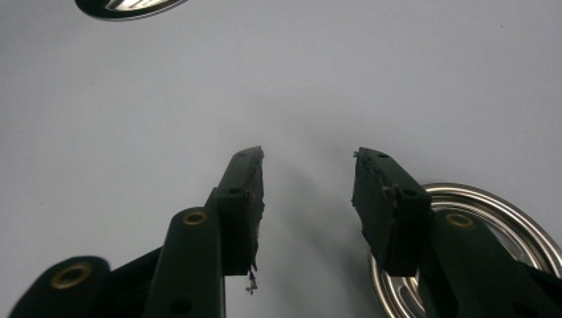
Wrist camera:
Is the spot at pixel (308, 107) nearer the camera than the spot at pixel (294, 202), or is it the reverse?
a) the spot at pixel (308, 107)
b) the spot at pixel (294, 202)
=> b) the spot at pixel (294, 202)
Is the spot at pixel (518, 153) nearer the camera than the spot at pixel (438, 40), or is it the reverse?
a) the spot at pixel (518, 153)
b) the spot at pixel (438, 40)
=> a) the spot at pixel (518, 153)
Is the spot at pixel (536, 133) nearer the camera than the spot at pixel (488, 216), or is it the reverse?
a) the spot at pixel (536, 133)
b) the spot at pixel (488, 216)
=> b) the spot at pixel (488, 216)
